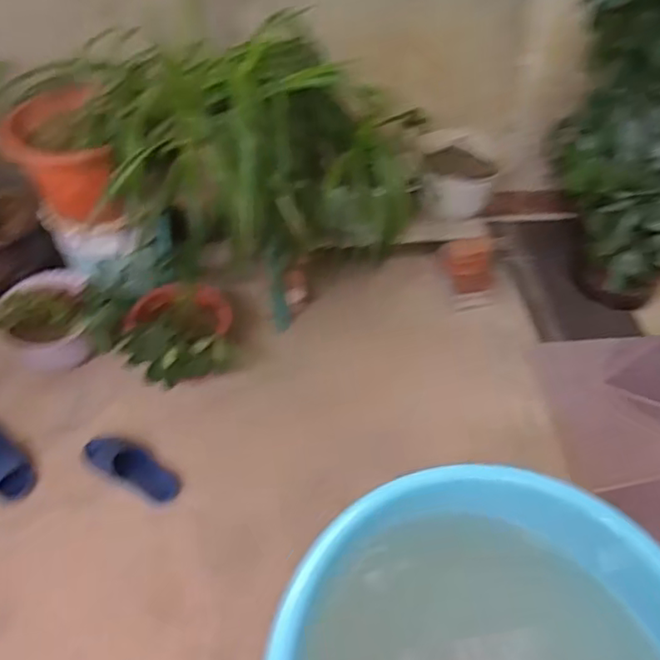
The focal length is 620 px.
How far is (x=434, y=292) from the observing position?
1.845 m

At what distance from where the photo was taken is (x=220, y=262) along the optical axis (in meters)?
1.603

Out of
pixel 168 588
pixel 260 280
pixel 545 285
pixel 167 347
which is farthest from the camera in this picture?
pixel 545 285

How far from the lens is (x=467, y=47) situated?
5.821 ft

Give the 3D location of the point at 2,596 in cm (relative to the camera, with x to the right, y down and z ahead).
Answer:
(-67.8, 55.2, 128.3)

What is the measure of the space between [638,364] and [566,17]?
0.928 metres

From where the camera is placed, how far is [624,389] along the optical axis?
5.036 feet

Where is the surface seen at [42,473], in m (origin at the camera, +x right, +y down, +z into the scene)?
(-0.671, 0.336, 1.443)

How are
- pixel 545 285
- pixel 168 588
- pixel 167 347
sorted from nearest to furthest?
1. pixel 168 588
2. pixel 167 347
3. pixel 545 285

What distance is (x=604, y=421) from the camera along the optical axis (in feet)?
5.041

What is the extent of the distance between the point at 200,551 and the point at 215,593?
0.099 meters

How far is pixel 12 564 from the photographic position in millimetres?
1327

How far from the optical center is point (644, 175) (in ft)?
4.389

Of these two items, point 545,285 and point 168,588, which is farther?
point 545,285

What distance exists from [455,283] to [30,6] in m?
1.331

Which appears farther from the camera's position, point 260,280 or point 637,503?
point 260,280

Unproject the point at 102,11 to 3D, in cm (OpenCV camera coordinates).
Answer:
(-55.7, -78.2, 150.7)

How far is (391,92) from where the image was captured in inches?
73.28

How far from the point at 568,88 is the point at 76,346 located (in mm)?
1488

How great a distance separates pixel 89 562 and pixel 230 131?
3.136 ft

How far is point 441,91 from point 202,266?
2.927ft

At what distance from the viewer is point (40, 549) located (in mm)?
1344

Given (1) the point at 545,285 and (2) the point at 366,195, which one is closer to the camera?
(2) the point at 366,195
